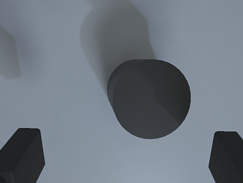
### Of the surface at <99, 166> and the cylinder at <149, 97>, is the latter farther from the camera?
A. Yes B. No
B

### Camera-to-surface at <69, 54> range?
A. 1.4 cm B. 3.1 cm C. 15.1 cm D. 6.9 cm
C

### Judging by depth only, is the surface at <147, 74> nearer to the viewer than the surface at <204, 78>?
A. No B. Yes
B

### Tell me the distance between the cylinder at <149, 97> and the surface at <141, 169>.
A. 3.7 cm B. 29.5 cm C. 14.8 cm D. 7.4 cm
D

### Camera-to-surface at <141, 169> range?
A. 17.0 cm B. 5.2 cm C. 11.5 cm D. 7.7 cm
A

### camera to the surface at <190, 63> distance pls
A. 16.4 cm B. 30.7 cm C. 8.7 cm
A

